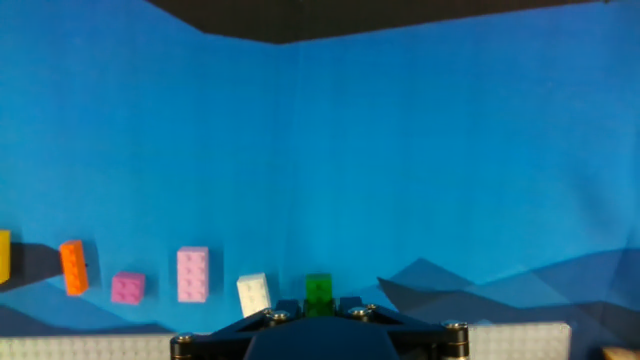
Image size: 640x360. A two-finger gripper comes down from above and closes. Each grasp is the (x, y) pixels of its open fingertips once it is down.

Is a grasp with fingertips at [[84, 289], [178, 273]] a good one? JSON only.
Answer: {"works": false, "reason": "blocked"}

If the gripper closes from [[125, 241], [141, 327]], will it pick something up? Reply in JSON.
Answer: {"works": true}

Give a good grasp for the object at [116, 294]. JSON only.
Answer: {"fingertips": [[100, 283], [163, 288]]}

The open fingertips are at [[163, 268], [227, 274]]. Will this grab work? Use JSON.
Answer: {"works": true}

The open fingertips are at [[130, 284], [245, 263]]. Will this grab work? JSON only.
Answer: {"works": false, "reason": "blocked"}

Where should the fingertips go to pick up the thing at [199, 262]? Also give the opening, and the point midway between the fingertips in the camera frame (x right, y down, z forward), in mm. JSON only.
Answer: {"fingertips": [[163, 271], [226, 272]], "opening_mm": 39, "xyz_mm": [-80, 53, 281]}

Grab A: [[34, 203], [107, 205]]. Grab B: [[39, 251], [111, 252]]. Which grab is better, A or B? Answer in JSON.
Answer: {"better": "B", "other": "misses"}

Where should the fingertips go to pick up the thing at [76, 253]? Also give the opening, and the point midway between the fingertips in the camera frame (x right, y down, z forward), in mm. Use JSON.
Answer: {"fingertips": [[51, 266], [101, 264]], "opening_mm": 31, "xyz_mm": [-153, 49, 280]}

